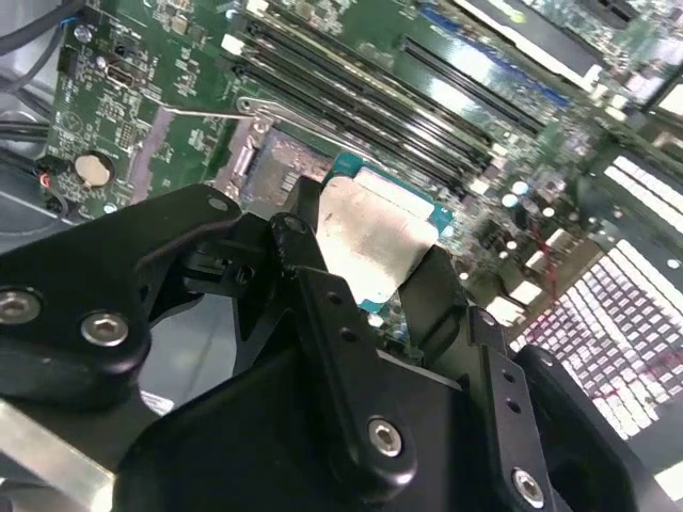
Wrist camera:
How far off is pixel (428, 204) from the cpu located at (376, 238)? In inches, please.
0.8 in
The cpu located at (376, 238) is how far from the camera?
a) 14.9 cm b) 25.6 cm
a) 14.9 cm
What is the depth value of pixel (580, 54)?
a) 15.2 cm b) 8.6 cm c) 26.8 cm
a) 15.2 cm
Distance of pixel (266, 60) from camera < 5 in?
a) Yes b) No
b) No
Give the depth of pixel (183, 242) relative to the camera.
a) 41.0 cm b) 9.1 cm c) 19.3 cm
b) 9.1 cm
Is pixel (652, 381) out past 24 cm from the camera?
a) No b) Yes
a) No
